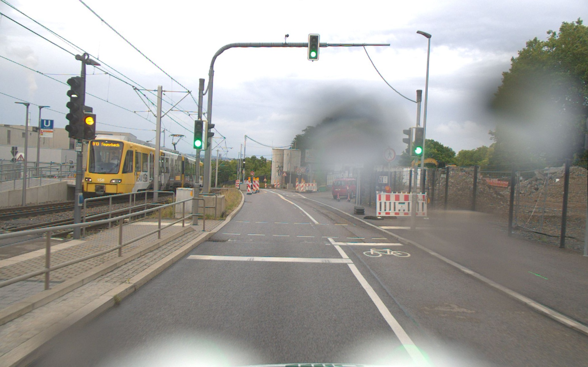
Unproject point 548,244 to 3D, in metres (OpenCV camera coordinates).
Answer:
(6.20, 1.52, 12.25)

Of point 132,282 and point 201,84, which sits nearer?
point 132,282

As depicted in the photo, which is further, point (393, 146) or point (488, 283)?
point (393, 146)

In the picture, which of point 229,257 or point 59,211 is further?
point 59,211

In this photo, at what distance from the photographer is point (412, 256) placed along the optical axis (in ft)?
33.3

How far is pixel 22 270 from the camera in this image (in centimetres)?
813

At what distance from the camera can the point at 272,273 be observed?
805 cm

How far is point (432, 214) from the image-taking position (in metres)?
23.0

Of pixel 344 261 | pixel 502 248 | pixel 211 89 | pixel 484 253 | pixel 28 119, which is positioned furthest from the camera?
pixel 28 119

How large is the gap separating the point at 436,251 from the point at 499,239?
365 cm

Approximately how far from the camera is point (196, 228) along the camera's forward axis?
45.5ft

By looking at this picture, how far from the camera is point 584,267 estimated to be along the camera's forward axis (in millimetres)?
8925

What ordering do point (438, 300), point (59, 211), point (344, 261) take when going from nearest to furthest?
1. point (438, 300)
2. point (344, 261)
3. point (59, 211)

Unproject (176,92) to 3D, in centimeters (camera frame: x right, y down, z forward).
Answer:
(-840, -577, 3396)

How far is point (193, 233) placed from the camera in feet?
41.4

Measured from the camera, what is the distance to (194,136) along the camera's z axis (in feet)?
50.8

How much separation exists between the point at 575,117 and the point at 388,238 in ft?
228

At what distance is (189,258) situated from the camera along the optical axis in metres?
9.38

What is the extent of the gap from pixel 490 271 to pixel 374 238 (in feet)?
18.7

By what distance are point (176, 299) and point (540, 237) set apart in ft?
35.8

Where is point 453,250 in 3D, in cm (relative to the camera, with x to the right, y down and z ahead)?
(337, 145, 1079)

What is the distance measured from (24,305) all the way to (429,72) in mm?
20282

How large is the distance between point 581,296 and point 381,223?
1149cm
